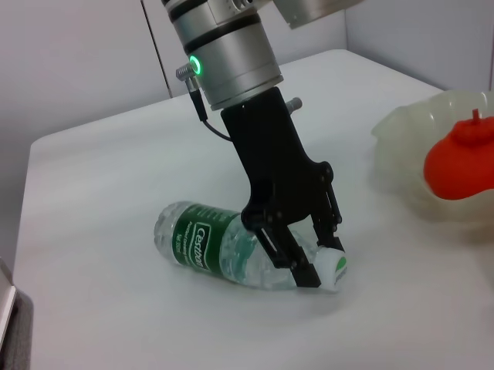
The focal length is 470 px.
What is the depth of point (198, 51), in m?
0.322
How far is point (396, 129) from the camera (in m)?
0.513
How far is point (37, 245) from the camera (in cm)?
53.4
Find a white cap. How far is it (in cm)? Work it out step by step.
Pixel: (333, 271)
Edges: (321, 289), (335, 249)
Apparent span = √((335 - 321)² + (289 - 249)²) = 42 px
Real span ≈ 3.3 cm
Depth = focal length · real span / apparent span = 470 · 3.3 / 42 = 36.9 cm
